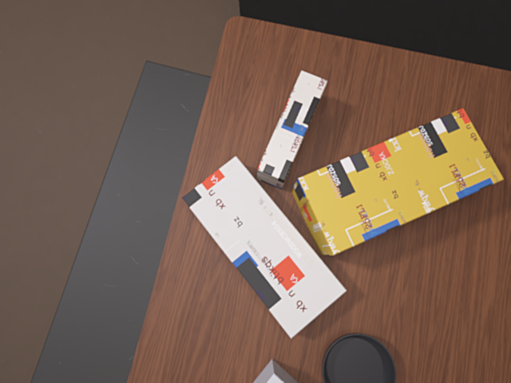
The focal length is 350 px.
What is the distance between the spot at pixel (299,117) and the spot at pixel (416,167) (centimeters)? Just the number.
11
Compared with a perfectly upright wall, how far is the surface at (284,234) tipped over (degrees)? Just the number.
90
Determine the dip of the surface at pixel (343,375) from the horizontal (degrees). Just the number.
0
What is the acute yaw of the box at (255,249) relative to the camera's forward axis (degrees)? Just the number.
37
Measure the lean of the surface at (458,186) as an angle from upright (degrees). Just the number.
90
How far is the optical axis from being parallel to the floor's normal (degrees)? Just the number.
10
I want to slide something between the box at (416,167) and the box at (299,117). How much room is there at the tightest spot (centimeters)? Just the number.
1
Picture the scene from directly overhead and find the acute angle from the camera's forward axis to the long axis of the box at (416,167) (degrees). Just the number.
68
